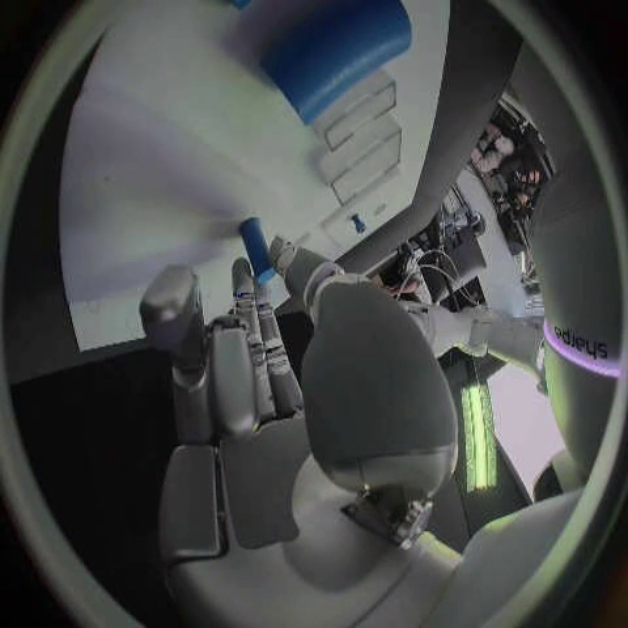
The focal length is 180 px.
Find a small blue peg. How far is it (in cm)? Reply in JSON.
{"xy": [255, 250], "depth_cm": 11.8}
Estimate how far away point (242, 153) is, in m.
0.08
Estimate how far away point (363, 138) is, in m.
0.10
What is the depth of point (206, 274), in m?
0.16
